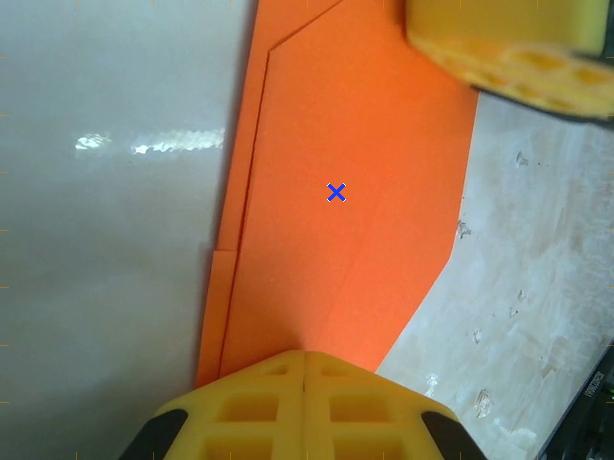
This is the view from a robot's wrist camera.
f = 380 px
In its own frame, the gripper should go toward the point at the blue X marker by 1 cm right and 4 cm up.
